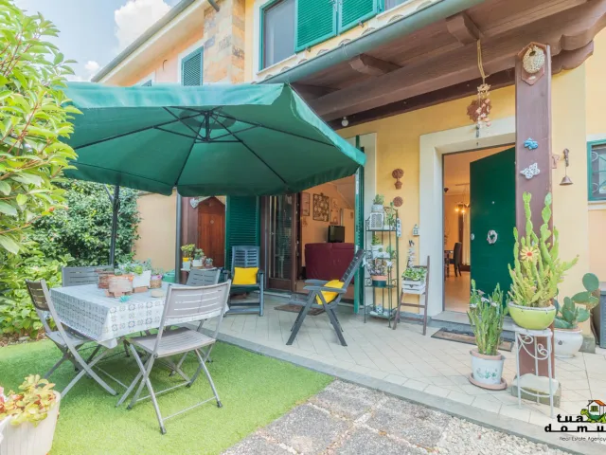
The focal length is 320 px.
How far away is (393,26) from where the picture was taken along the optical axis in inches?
117

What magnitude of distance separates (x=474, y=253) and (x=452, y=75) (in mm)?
2452

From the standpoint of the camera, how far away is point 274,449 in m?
1.72

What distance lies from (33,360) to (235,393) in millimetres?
2062

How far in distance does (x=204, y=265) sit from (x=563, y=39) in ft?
16.9

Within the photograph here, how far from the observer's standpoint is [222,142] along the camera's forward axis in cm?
363

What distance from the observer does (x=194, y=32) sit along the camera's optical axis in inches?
275

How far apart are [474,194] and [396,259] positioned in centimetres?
153

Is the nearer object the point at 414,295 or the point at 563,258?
the point at 563,258

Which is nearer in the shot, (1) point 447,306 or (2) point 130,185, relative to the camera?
(2) point 130,185

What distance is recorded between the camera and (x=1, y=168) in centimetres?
126

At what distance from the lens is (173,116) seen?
283 centimetres

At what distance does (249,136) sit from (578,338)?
372 cm

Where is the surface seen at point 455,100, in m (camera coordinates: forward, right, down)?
(4.09, 1.93, -1.61)

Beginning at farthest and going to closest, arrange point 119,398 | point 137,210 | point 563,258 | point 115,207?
point 137,210 → point 115,207 → point 563,258 → point 119,398

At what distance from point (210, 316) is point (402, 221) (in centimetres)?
309

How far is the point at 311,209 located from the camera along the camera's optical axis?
9.41 m

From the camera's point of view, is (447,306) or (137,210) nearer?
(447,306)

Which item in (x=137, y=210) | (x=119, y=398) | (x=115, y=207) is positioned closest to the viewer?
(x=119, y=398)

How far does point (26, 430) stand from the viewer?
4.72ft

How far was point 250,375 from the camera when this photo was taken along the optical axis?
260 cm

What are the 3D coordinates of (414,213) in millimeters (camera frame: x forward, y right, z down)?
(4406, 1514, -187)

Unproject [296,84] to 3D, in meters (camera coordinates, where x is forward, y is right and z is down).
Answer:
(4.29, -0.08, -1.89)
